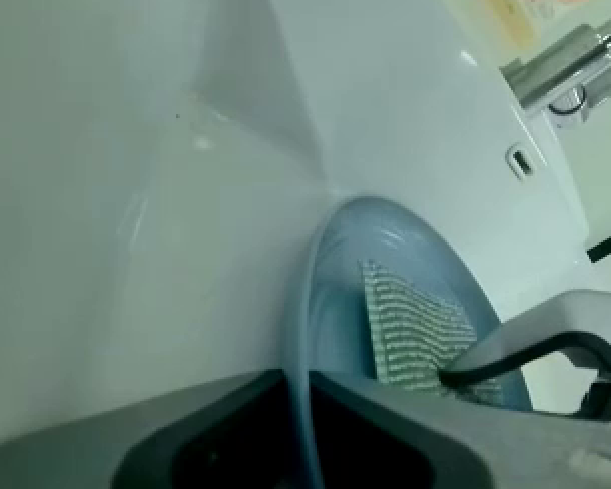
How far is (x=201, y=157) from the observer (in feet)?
0.416

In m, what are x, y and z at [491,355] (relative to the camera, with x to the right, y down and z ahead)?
(0.092, 0.056, 0.135)

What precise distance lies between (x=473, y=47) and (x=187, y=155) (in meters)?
0.181

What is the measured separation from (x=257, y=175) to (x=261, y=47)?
65mm

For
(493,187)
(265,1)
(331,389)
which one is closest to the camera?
(331,389)

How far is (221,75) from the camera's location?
13.2 cm

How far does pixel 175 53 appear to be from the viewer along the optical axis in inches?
4.41

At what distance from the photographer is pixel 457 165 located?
21.2cm

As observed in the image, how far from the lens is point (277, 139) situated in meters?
0.164

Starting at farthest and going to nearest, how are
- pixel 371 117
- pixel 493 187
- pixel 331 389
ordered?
pixel 493 187
pixel 371 117
pixel 331 389

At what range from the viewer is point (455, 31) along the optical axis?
0.144 m

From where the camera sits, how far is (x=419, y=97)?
0.169 metres

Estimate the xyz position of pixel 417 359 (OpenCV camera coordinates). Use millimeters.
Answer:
(59, 61, 153)

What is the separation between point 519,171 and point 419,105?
0.130 meters

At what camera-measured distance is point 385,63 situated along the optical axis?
149 millimetres

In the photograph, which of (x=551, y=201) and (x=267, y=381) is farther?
(x=551, y=201)

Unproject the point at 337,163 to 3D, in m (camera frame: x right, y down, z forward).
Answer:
(0.021, -0.052, 0.188)

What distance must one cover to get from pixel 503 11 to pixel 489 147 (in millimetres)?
99

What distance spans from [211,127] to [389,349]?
14.1 cm

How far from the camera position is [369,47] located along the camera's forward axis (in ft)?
0.462

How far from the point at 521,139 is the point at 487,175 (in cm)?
4.2

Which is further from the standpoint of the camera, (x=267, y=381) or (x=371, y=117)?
(x=371, y=117)

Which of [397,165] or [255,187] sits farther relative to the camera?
[397,165]
